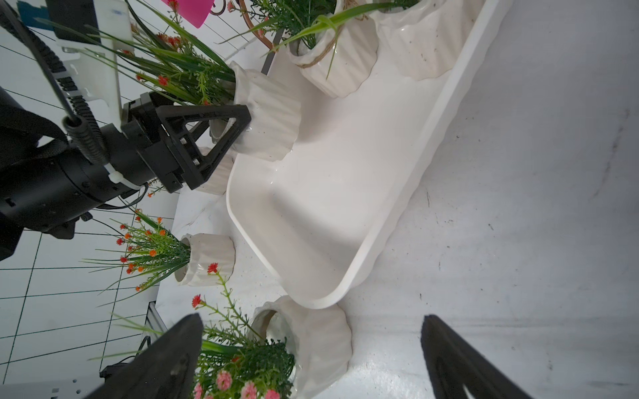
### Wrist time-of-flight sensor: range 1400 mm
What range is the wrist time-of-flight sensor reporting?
1400 mm

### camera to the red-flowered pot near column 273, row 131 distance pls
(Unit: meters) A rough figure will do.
0.25

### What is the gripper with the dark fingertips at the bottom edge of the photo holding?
It doesn't appear to be holding anything, as the space between its fingertips looks empty.

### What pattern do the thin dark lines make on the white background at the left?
A grid of lines

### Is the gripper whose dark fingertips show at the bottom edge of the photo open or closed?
It is open, with a wide gap between its fingertips.

